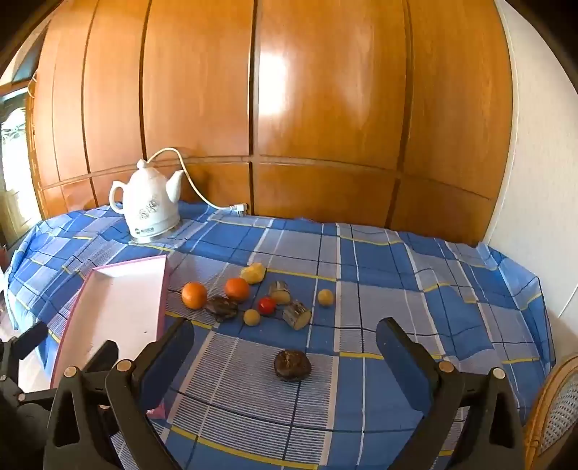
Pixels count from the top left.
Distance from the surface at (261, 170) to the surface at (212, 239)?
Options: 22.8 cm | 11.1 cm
22.8 cm
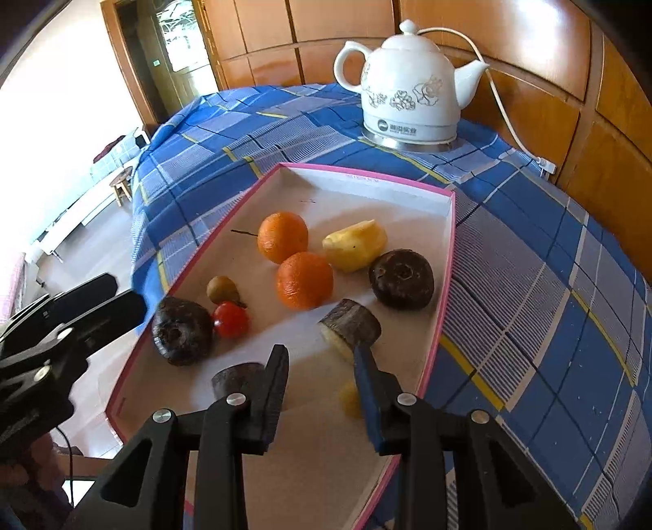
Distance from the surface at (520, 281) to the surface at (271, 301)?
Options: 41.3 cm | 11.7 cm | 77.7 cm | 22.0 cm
22.0 cm
